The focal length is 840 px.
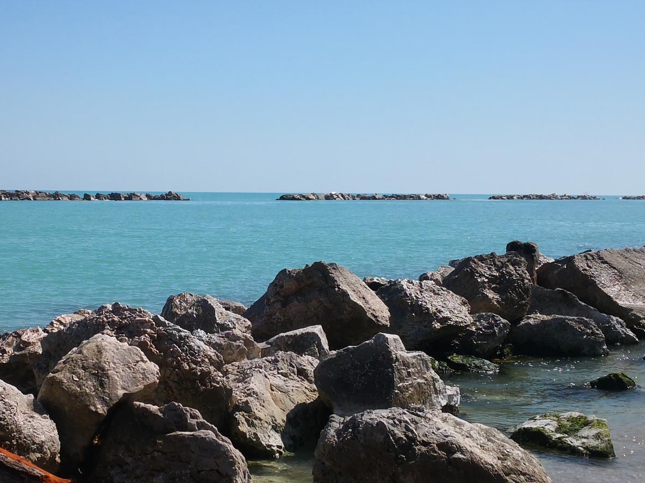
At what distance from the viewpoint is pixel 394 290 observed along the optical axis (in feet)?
51.4

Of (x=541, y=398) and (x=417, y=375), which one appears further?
(x=541, y=398)

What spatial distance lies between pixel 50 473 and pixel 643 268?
17739 millimetres

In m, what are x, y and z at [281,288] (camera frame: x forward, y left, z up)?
(14.73, 0.75, -0.84)

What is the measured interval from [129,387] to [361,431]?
7.11 ft

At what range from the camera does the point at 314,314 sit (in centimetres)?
1412

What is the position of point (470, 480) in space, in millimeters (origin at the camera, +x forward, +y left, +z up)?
(7385, -1252, -2077)

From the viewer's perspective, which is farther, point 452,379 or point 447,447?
point 452,379

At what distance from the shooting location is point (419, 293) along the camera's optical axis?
1557cm

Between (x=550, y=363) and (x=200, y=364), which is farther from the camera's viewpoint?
(x=550, y=363)

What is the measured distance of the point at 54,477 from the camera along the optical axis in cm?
501

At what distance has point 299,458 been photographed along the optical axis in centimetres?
940

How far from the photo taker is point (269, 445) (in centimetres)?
934

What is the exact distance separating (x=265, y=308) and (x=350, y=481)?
7489 millimetres

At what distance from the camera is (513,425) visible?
11.1 meters

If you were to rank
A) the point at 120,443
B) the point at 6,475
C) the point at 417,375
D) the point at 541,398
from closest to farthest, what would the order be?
the point at 6,475
the point at 120,443
the point at 417,375
the point at 541,398

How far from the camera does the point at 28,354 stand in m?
9.73

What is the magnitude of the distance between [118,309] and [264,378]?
222 cm

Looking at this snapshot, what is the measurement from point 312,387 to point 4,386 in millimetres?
5026

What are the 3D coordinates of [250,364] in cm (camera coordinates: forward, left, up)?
(1059, 93, -158)

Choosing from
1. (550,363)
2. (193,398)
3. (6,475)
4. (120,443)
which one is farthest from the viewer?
(550,363)

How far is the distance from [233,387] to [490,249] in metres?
38.4

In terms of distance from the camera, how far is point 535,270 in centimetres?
1984
